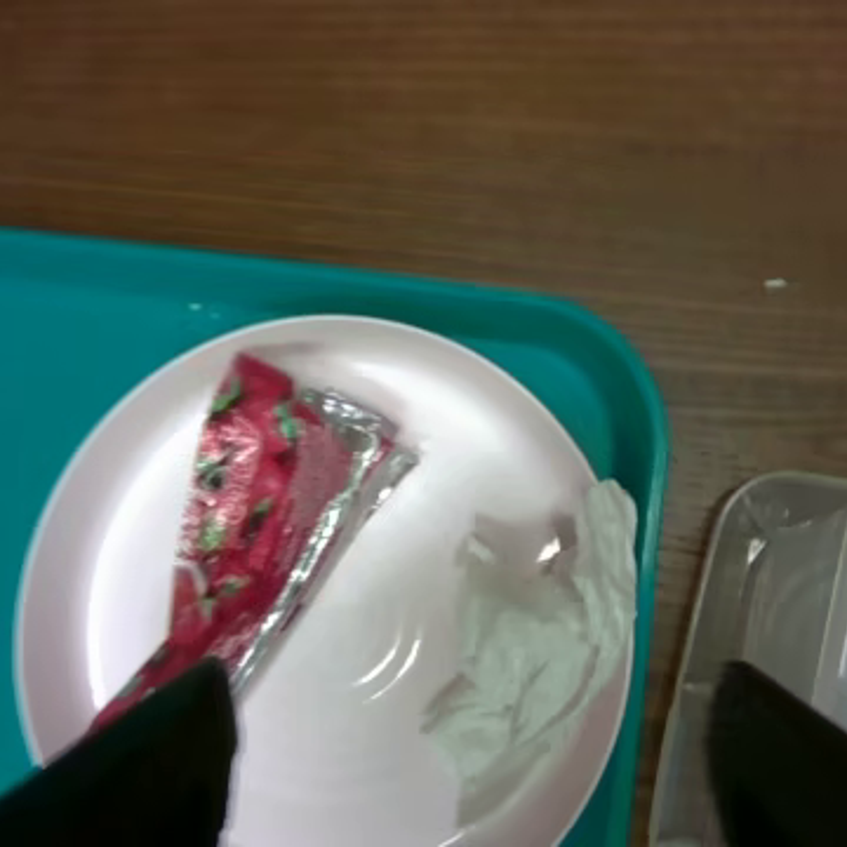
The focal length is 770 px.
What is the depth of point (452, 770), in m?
0.226
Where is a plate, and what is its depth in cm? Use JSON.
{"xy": [342, 777], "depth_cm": 23.1}
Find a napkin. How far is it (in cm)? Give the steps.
Location: (551, 610)
Opposite edges: (460, 635), (616, 668)
Span in the image = sqrt((616 - 460)^2 + (668 - 635)^2) = 159 px
True span ≈ 4.7 cm
Distance from the camera = focal length * true span / span in the image = 770 * 4.7 / 159 = 22.8 cm
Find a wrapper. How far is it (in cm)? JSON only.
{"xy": [299, 462], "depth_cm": 23.0}
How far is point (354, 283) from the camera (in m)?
0.250
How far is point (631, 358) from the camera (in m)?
0.236
